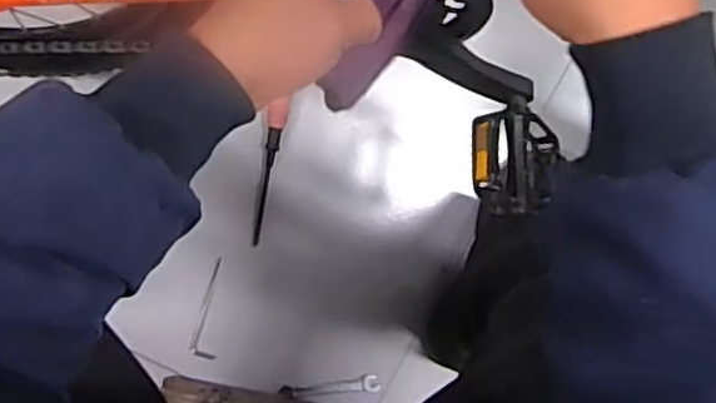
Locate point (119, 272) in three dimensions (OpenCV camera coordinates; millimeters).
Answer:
(-117, 35, 372)

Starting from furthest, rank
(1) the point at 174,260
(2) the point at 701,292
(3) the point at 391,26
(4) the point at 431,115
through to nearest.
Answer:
(4) the point at 431,115, (1) the point at 174,260, (3) the point at 391,26, (2) the point at 701,292

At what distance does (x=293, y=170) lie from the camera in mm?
900

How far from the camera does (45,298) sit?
33.3 centimetres

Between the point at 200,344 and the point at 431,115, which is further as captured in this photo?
the point at 431,115

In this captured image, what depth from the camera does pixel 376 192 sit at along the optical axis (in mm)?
930

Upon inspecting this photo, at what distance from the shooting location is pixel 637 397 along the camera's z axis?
1.181 ft

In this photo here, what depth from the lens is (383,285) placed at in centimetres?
93.8

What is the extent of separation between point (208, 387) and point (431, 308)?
286mm

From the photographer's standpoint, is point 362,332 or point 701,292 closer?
point 701,292

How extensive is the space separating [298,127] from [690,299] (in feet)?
2.009

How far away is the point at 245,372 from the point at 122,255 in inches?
21.99

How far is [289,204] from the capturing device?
2.964 feet

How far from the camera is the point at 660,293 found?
0.342 metres

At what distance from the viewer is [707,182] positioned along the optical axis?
0.328 m

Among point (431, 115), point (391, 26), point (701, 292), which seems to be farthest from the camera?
point (431, 115)

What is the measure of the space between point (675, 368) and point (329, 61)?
22.9cm

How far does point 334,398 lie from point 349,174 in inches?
10.76

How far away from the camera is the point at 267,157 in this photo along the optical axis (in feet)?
2.911

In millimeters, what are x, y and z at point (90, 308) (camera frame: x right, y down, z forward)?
(-131, 52, 371)

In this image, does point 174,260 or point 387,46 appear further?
point 174,260

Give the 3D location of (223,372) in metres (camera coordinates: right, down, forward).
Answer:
(-0.158, 0.200, 0.886)

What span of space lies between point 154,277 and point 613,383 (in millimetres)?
611
